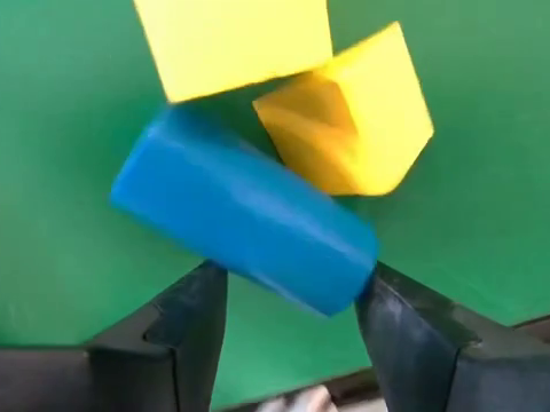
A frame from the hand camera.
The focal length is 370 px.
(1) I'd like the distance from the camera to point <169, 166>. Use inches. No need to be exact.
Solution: Approximately 3 in.
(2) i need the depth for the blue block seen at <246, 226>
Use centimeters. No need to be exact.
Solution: Approximately 8 cm.
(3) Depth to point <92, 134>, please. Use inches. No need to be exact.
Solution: Approximately 4 in.
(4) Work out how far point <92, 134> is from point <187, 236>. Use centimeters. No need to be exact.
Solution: Approximately 4 cm.
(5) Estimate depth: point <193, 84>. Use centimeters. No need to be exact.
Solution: Approximately 7 cm.
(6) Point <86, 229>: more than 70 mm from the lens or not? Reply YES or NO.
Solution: YES.
